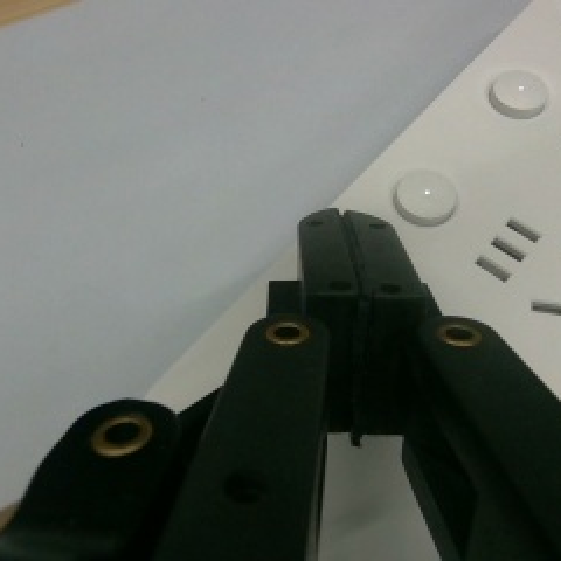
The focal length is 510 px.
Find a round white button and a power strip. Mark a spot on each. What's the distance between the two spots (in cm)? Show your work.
Round white button: at (426, 197), depth ~ 12.0 cm
Power strip: at (543, 183), depth ~ 12.1 cm
Difference in the image plane ~ 2.9 cm
Depth difference = 12.1 - 12.0 = 0.1 cm
Total distance = sqrt(difference in the image plane**2 + depth difference**2) = sqrt(2.9**2 + 0.1**2) = 2.9 cm
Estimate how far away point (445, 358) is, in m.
0.069
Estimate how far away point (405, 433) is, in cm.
8.6
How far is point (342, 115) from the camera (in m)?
0.177
